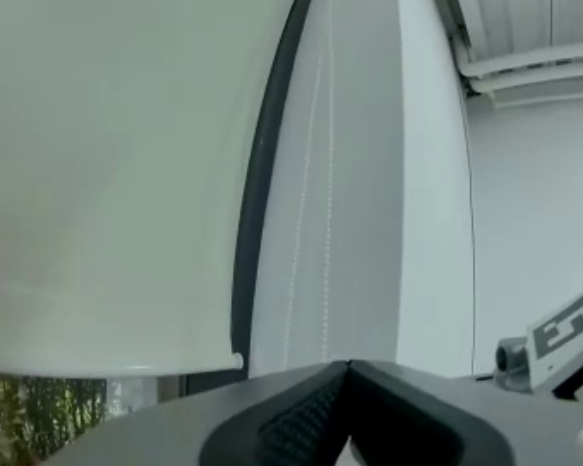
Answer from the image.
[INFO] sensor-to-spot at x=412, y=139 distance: 28.2 cm.
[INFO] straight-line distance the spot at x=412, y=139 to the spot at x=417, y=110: 7.5 cm.
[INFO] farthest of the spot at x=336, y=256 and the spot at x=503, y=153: The spot at x=503, y=153.
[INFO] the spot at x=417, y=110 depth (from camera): 31.6 cm.
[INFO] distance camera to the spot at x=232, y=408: 7.1 cm.
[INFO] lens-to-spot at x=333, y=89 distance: 37.1 cm.
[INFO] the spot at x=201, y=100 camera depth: 35.5 cm.
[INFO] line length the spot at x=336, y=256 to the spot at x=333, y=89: 26.2 cm.
